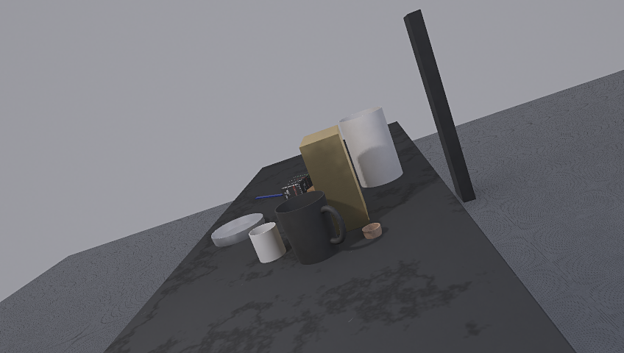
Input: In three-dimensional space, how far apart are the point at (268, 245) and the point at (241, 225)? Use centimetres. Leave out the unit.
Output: 31.5
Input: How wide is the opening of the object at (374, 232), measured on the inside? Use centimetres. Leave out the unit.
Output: 2.7
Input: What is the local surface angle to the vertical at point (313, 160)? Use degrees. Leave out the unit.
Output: 0
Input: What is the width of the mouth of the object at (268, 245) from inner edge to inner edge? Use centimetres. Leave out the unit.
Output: 5.0
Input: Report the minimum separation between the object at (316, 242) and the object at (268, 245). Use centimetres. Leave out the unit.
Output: 4.2
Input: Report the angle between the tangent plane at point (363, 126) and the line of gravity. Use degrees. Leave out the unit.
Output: 0
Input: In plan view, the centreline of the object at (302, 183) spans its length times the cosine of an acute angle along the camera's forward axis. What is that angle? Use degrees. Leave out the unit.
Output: 24
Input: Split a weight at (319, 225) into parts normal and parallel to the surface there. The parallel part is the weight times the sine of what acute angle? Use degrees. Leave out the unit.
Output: 86
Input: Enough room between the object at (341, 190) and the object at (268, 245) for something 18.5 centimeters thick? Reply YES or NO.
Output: NO
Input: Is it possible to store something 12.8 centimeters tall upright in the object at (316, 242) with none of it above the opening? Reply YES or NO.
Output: NO
